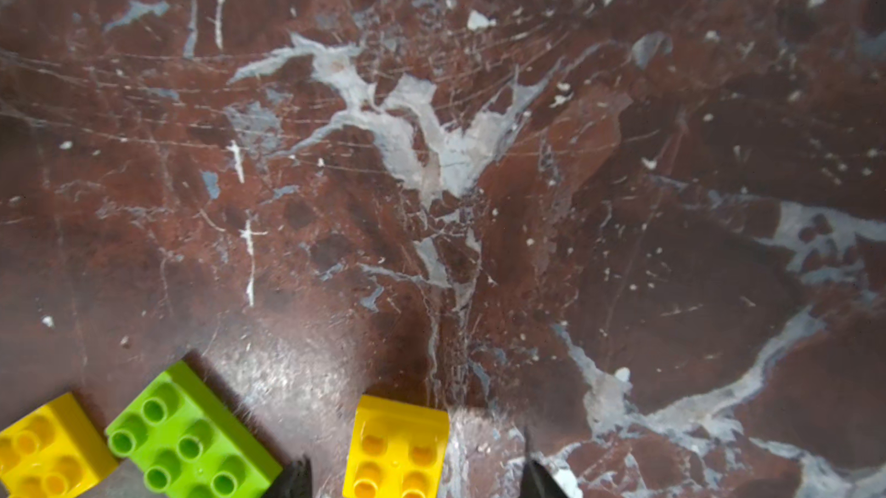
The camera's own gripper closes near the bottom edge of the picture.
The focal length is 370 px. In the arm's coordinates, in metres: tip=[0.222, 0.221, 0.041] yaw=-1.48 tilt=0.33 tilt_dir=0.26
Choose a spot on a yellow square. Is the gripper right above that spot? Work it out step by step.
Yellow square: at (399, 442)
Going straight down, the gripper lands at: (420, 412)
Error right in the picture ≈ -0.007 m
Error up in the picture ≈ -0.007 m
Picture right, in the arm's axes = (cos(yaw), sin(yaw)) = (cos(-1.48), sin(-1.48)) = (0.091, -0.996)
Picture up, in the arm's axes = (-sin(yaw), cos(yaw)) = (0.996, 0.091)
Move = error right * picture right + error up * picture up = -0.007 * (0.091, -0.996) + (-0.007) * (0.996, 0.091) = (-0.008, 0.006) m
Target = tip + move = (0.222, 0.221) + (-0.008, 0.006) = (0.214, 0.227) m
Distance to move = sqrt((-0.008)^2 + 0.006^2) = 0.010 m
Lined up (within 0.02 m)? 0.010 < 0.02, so yes
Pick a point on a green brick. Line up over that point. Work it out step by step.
Green brick: at (176, 431)
Going straight down, the gripper lands at: (420, 412)
Error right in the picture ≈ -0.084 m
Error up in the picture ≈ -0.007 m
Picture right, in the arm's axes = (cos(yaw), sin(yaw)) = (cos(-1.48), sin(-1.48)) = (0.091, -0.996)
Picture up, in the arm's axes = (-sin(yaw), cos(yaw)) = (0.996, 0.091)
Move = error right * picture right + error up * picture up = -0.084 * (0.091, -0.996) + (-0.007) * (0.996, 0.091) = (-0.015, 0.083) m
Target = tip + move = (0.222, 0.221) + (-0.015, 0.083) = (0.207, 0.304) m
Distance to move = sqrt((-0.015)^2 + 0.083^2) = 0.084 m
Already lined up (within 0.02 m)? 0.084 >= 0.02, so no
